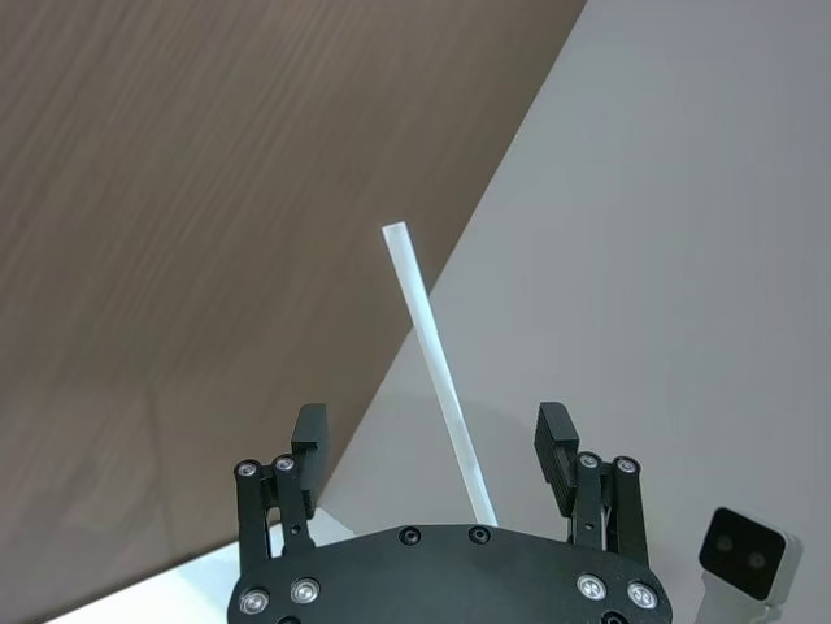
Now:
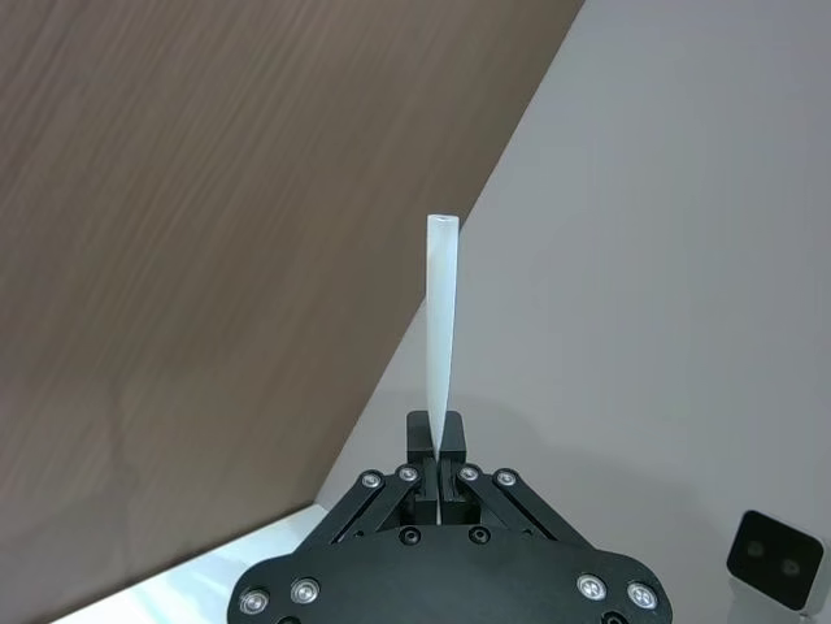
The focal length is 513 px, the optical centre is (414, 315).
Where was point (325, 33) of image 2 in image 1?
[318, 61]
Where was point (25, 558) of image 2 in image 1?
[42, 552]
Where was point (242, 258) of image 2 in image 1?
[243, 270]
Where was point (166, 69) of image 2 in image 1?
[171, 102]
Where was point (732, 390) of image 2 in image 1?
[723, 394]
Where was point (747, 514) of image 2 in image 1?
[717, 511]
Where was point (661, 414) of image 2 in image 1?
[654, 417]
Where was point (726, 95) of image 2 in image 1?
[714, 106]
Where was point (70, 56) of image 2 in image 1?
[85, 96]
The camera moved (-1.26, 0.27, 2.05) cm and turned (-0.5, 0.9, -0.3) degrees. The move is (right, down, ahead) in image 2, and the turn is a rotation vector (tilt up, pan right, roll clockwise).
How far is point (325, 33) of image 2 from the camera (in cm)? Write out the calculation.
Match in image 1: (318, 61)
Lens distortion: small
Without the rotation = (318, 61) rotated by (0.5, -0.9, 0.3) degrees = (311, 54)
Parallax in y = 54 - 33 = 21 px
Pixels from centre = 54 - 315 = -261 px
Depth = (focal length * move down - pixels from centre * move ahead) / parallax = (513 * 0.27 - (-261) * 2.05) / 21 = (138.51 - (-535.05)) / 21 = 673.56 / 21 = 32.1 cm
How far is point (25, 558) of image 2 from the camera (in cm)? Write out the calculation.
Match in image 1: (42, 552)
Lens distortion: small
Without the rotation = (42, 552) rotated by (0.5, -0.9, 0.3) degrees = (30, 547)
Parallax in y = 547 - 558 = -11 px
Pixels from centre = 547 - 315 = 232 px
Depth = (focal length * move down - pixels from centre * move ahead) / parallax = (513 * 0.27 - 232 * 2.05) / (-11) = (138.51 - 475.6) / (-11) = -337.09 / (-11) = 30.6 cm
